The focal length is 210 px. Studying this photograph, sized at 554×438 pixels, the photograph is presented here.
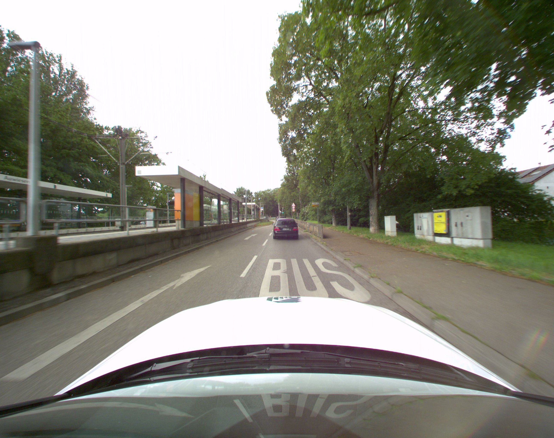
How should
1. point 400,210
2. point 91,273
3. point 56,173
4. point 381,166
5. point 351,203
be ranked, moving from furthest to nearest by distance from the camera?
point 56,173, point 400,210, point 351,203, point 381,166, point 91,273

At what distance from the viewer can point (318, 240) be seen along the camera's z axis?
12.3 meters

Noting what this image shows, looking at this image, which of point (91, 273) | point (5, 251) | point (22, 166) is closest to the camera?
point (5, 251)

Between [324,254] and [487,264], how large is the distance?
4.74 m

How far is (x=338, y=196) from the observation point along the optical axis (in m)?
14.5

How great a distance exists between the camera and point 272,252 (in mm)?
9227

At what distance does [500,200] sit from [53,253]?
62.3ft

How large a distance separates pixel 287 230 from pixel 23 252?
1094 centimetres

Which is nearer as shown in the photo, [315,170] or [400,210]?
[315,170]

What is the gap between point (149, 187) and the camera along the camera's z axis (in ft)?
124

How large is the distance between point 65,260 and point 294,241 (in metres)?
10.1

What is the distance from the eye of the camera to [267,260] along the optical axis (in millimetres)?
7518

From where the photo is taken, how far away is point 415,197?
17.5 m

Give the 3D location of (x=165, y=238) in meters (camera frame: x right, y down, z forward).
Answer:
(-4.47, 0.81, 8.07)

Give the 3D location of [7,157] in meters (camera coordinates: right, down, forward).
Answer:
(-24.32, -5.32, 18.43)

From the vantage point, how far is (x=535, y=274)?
4092 mm

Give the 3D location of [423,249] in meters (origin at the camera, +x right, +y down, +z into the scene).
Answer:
(5.06, 1.11, 7.32)

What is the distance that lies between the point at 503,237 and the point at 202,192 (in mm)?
17037

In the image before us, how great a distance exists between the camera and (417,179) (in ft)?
47.4

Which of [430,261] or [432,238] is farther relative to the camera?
[432,238]

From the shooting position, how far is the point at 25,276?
374 cm

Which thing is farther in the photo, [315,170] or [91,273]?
[315,170]

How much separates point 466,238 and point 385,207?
9279mm
